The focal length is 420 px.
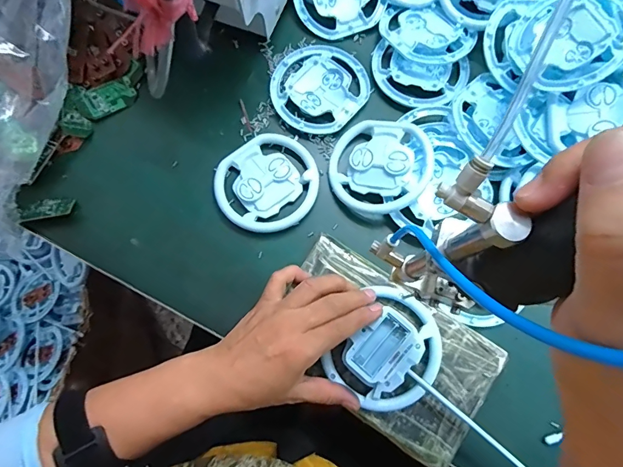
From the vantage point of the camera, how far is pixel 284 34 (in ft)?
1.561

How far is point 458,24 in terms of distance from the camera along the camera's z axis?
0.455 meters

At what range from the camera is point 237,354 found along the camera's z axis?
330 millimetres

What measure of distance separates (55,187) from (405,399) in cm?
40.1

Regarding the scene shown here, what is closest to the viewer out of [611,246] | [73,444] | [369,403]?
[611,246]

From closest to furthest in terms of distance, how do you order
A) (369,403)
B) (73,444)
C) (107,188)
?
(73,444)
(369,403)
(107,188)

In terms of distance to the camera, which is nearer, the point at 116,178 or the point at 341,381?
the point at 341,381

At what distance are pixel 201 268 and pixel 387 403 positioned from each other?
0.705 ft

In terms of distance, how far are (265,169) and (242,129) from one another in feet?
0.190

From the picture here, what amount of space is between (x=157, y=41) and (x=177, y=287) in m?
0.237

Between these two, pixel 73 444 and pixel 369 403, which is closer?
pixel 73 444

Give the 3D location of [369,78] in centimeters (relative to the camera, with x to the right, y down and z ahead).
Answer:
(6.4, -17.1, 46.1)

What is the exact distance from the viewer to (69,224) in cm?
43.1

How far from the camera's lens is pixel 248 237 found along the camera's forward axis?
1.382ft

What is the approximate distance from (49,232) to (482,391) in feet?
1.447

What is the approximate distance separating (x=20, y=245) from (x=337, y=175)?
2.304 ft

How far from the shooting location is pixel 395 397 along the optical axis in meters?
0.355

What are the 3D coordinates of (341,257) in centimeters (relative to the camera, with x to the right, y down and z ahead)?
(2.8, 2.3, 39.6)

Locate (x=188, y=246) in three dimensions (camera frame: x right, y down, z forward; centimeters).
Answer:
(-12.2, 1.3, 42.0)

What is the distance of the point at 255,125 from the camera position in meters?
0.454

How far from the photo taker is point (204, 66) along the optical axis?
19.15 inches

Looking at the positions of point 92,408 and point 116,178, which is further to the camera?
point 116,178

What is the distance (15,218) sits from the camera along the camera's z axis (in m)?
0.419
